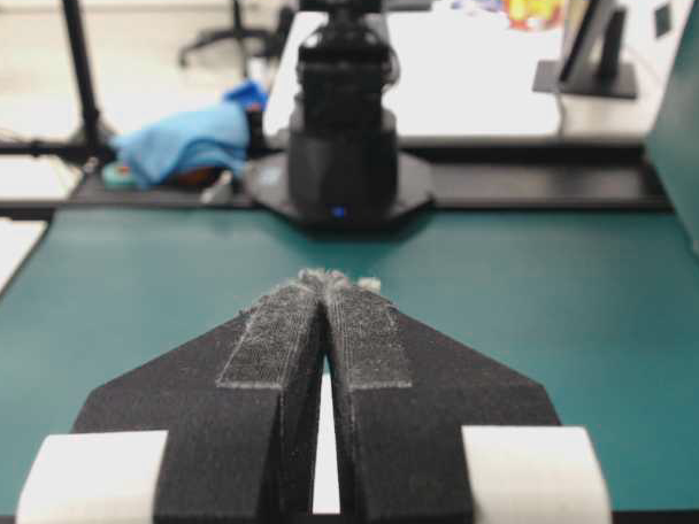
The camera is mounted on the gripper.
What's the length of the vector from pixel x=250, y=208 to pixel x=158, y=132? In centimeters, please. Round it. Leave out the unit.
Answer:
16
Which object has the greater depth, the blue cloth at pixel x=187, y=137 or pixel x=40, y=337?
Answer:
blue cloth at pixel x=187, y=137
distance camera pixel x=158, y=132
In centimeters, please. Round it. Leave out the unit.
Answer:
88
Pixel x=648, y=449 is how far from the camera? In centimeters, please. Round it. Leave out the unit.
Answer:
52
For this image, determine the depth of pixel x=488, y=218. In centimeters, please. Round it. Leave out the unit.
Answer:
82
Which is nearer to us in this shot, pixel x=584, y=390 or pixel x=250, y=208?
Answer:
pixel x=584, y=390
